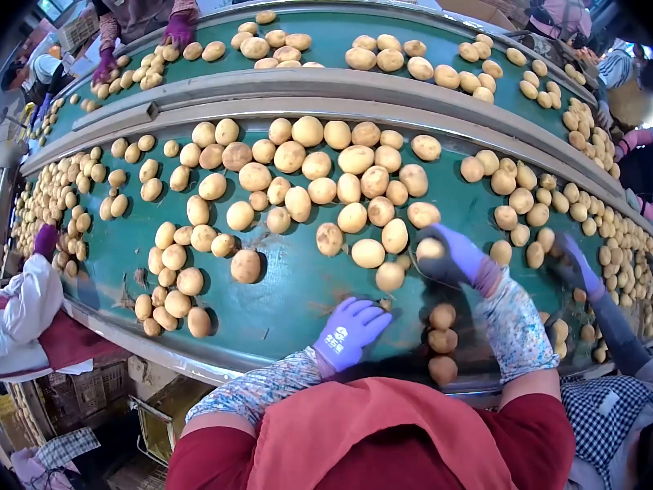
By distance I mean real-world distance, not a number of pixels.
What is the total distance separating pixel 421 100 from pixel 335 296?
1.369ft

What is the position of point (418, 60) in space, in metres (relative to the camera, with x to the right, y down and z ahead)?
(0.216, -0.439, 0.445)

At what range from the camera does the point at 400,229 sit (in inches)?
15.96

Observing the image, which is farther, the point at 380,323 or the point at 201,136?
the point at 201,136

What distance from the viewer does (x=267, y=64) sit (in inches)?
18.30

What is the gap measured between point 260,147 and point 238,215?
14.2cm

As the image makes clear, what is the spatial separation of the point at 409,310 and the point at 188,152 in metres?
0.553

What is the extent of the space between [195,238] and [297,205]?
0.206 metres

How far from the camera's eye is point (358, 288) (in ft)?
1.479

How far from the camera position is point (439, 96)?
38.9 centimetres

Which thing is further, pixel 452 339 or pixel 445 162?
pixel 445 162

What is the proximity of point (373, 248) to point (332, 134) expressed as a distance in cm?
23.0

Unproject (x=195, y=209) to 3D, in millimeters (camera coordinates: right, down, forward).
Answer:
(-257, -72, 441)

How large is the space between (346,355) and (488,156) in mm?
476

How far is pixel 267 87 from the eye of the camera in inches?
17.31

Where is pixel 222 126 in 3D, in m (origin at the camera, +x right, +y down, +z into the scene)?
(-0.217, -0.253, 0.454)

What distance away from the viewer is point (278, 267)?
0.467 metres

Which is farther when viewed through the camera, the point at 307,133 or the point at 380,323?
the point at 307,133

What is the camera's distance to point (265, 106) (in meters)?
0.445

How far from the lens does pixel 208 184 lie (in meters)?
0.434

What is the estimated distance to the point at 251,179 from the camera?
0.443m
